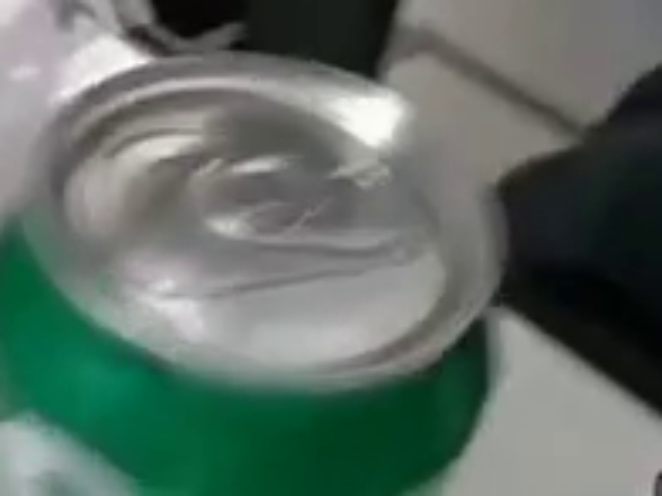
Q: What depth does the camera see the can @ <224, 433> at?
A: 4.3 inches.
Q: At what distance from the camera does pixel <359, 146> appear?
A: Depth: 5.3 inches.
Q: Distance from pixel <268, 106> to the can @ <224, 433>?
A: It's about 1.8 inches.
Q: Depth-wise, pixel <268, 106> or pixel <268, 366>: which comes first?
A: Should be pixel <268, 366>.
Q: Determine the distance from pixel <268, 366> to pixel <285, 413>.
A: Somewhere around 0.2 inches.
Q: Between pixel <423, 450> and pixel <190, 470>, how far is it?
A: I get 1.0 inches.
